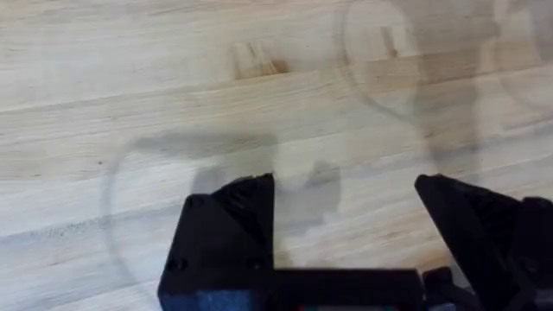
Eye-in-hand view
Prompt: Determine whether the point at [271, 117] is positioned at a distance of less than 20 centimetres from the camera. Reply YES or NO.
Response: NO

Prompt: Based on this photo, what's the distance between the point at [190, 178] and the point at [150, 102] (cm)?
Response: I get 10.5 centimetres.

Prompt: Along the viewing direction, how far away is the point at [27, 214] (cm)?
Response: It's 35.8 centimetres away.

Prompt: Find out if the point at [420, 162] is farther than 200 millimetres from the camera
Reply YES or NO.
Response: YES

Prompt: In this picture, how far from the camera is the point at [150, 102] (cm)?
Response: The depth is 38.5 centimetres.

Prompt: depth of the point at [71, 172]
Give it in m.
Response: That's 0.367 metres.

